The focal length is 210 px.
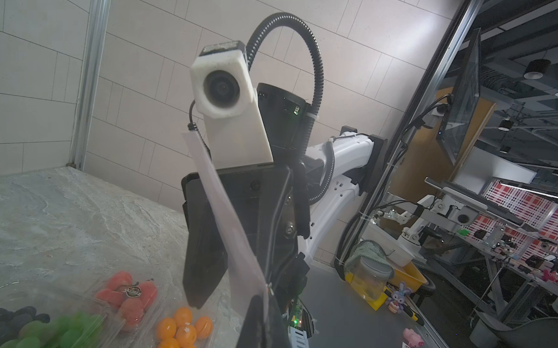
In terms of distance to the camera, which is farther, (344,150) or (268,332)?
(344,150)

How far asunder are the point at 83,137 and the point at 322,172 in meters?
0.82

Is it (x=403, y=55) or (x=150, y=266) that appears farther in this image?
(x=403, y=55)

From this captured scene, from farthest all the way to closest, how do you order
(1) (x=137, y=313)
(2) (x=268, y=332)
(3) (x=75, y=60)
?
(3) (x=75, y=60) > (1) (x=137, y=313) > (2) (x=268, y=332)

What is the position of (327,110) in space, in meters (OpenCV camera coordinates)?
(0.148, -0.187, 0.693)

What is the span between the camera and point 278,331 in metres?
0.07

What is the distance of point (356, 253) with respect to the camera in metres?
0.68

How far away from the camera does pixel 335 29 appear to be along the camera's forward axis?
25.45 inches

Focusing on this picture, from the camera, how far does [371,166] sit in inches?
17.13

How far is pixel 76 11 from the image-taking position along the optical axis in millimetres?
562

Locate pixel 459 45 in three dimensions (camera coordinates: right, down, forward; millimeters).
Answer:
(472, -317, 614)

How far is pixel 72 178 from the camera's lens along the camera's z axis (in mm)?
601

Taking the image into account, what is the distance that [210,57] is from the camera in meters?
0.14

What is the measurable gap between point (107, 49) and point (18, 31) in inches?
7.90

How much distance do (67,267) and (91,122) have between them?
1.715ft

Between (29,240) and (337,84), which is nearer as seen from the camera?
(29,240)

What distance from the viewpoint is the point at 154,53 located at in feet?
2.12

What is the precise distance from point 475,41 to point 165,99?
2.622ft

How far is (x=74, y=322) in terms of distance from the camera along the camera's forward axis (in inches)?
8.85

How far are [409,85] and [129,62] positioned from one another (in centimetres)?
86.7

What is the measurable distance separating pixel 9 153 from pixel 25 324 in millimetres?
555

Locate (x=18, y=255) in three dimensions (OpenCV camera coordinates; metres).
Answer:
(-0.459, 0.134, 0.335)

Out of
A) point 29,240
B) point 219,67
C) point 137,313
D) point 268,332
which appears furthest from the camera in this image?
point 29,240
